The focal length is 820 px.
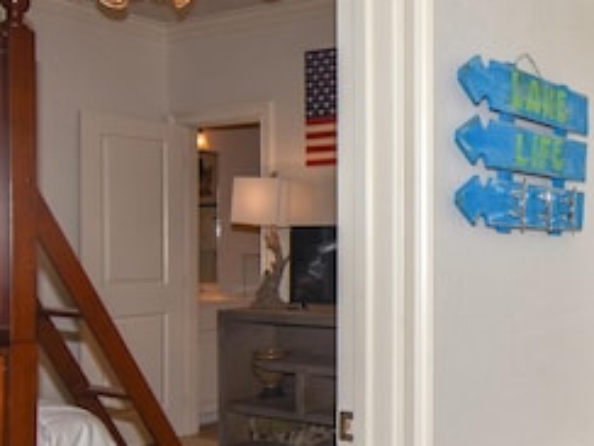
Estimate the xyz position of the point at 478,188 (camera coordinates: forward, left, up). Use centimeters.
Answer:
(171, -38, 7)

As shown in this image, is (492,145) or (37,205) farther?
(37,205)

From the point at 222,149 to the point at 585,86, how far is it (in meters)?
5.51

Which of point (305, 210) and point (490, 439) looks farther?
point (305, 210)

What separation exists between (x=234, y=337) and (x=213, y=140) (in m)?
2.75

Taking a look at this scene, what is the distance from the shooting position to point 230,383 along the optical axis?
509 cm

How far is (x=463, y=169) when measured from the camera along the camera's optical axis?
68.3 inches

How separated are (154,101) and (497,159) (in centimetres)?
452

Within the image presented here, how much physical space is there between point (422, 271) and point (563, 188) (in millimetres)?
656

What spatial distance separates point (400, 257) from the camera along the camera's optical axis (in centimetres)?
157

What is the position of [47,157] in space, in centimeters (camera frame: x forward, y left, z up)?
(540, 143, 38)

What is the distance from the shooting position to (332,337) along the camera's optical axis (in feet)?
15.9

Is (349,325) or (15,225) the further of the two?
(15,225)

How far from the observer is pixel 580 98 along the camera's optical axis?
2111 millimetres

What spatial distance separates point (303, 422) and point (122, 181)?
200 centimetres

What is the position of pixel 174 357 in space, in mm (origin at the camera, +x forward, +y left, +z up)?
(5887, 789, -914)

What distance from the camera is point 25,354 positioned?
8.17ft

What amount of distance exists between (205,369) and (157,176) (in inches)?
59.8

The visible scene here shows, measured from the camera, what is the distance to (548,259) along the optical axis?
201 centimetres

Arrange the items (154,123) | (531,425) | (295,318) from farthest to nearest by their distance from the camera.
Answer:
1. (154,123)
2. (295,318)
3. (531,425)

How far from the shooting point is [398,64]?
5.18 ft

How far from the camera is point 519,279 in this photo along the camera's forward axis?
6.23 feet

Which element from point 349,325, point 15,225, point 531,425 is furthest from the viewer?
point 15,225
